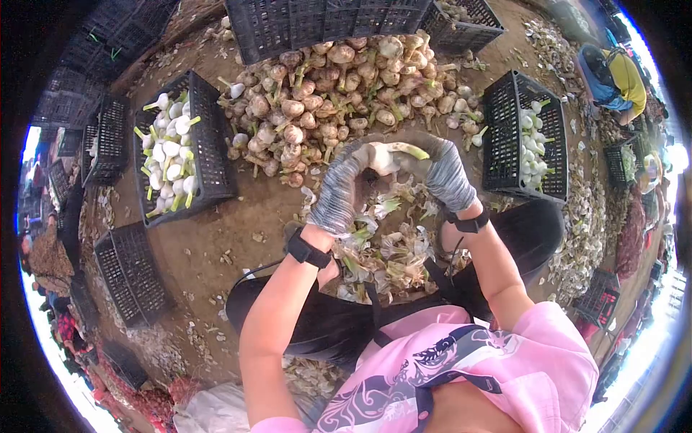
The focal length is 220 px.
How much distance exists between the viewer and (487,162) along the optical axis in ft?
2.339

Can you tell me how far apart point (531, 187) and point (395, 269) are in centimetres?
65.1

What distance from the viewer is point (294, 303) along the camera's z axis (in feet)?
0.915

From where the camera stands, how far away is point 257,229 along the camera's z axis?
73.0 centimetres

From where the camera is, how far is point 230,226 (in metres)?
0.723

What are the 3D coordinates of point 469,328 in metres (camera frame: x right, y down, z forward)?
(0.156, 0.146, 0.247)

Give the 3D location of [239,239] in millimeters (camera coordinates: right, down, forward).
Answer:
(-424, 66, 729)

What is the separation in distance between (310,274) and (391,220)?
499mm

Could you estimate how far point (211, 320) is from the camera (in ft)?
2.573

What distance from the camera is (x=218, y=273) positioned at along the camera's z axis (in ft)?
2.415

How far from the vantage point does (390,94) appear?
0.585 meters

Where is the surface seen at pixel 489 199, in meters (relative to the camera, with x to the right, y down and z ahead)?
(0.512, -0.084, 0.732)

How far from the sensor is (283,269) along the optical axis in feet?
0.880

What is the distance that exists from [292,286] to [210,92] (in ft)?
2.601

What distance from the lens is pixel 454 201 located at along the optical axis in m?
0.278
